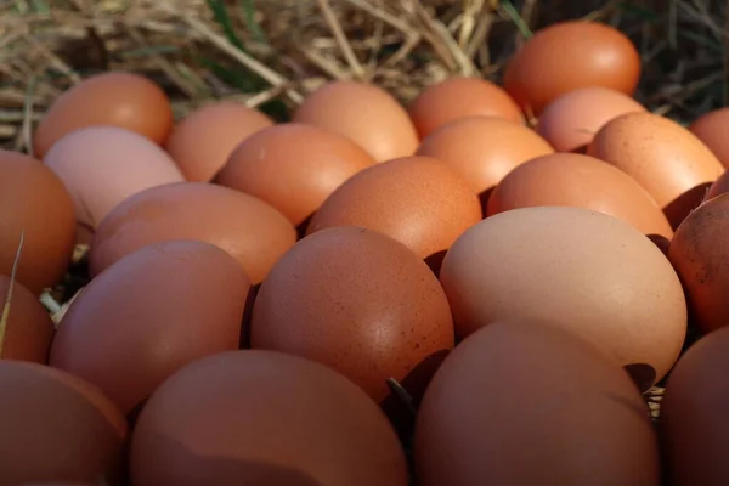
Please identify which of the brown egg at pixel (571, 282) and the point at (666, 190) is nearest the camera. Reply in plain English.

Between the brown egg at pixel (571, 282) and the point at (666, 190), the one that comes first in depth is the brown egg at pixel (571, 282).

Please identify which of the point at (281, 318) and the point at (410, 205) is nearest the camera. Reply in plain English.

Between the point at (281, 318) and the point at (410, 205), the one that comes first in depth is the point at (281, 318).

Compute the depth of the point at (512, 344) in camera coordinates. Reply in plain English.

Along the camera's viewing axis, the point at (512, 344) is 231 millimetres out.

